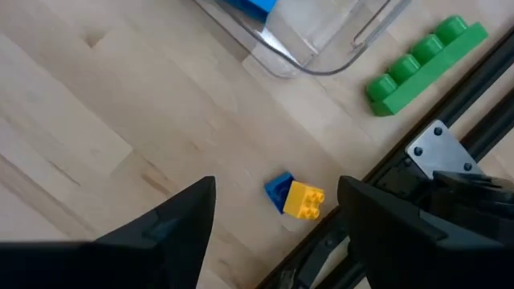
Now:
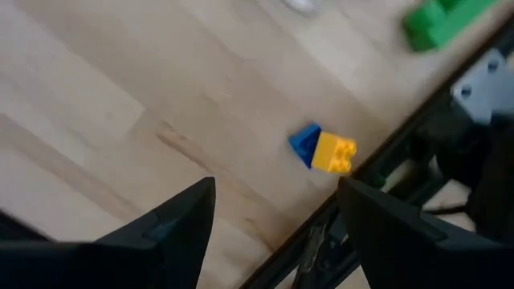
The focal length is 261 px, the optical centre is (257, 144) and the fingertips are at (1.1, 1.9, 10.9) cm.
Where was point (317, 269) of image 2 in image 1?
out of view
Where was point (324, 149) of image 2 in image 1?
[295, 196]
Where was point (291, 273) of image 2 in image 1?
out of view
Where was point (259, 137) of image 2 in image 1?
[237, 182]
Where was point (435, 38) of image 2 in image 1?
[390, 106]
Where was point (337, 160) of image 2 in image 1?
[306, 207]
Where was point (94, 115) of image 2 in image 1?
[83, 153]
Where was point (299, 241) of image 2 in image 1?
[271, 286]
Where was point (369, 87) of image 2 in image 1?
[337, 142]
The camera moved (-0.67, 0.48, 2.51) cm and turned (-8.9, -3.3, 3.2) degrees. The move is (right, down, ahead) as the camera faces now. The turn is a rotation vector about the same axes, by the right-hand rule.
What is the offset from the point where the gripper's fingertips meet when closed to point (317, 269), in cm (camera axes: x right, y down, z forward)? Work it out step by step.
Match in image 1: out of view, so can't triangulate
Estimated depth ≈ 23.8 cm
Right of the camera = (x - centre x) * depth / focal length = (317 - 257) * 23.8 / 261 = 5.5 cm
Down from the camera = (y - centre y) * depth / focal length = (269 - 144) * 23.8 / 261 = 11.4 cm
Offset = (right, down, depth) - fingertips = (5.5, 11.4, 23.8) - (1.1, 1.9, 10.9) = (4.4, 9.5, 12.9) cm
Between the fingers? no
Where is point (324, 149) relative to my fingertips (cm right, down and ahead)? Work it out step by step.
Match in image 1: (295, 196)
Lens distortion: small
Without the rotation = (295, 196) rotated by (8.9, 3.3, -3.2) degrees = (311, 153)
Parallax in x = 311 - 324 = -13 px
Pixels from centre = 311 - 257 = 54 px
Depth = (focal length * move right - pixels from centre * move ahead) / parallax = (261 * (-0.67) - 54 * 2.51) / (-13) = (-174.87 - 135.54) / (-13) = -310.41 / (-13) = 23.9 cm
Right of the camera = (x - centre x) * depth / focal length = (324 - 257) * 23.9 / 261 = 6.1 cm
Down from the camera = (y - centre y) * depth / focal length = (149 - 144) * 23.9 / 261 = 0.5 cm
Offset = (right, down, depth) - fingertips = (6.1, 0.5, 23.9) - (1.1, 1.9, 10.9) = (5.0, -1.4, 13.0) cm
Between the fingers? no
